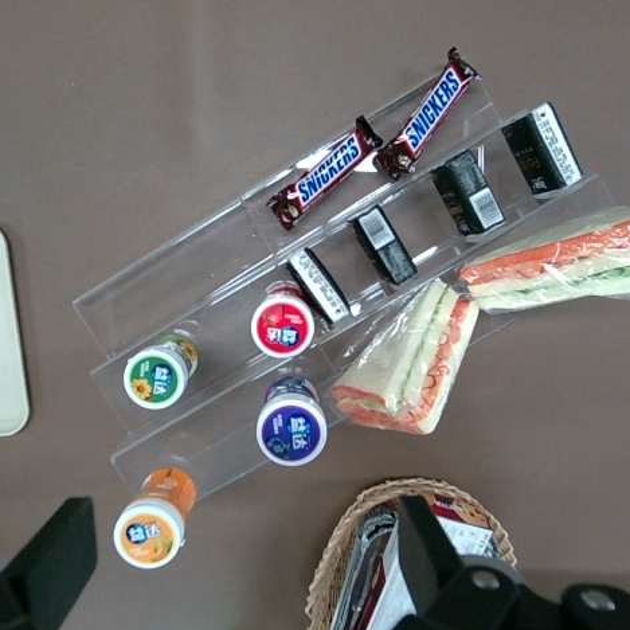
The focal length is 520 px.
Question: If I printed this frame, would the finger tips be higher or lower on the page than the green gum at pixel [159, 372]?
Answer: Lower.

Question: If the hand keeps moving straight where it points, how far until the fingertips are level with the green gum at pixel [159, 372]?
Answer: 30.3 cm.

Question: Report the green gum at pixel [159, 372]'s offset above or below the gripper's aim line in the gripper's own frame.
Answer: Down 3.0 cm.

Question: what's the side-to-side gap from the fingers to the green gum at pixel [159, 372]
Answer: Left 10.3 cm.

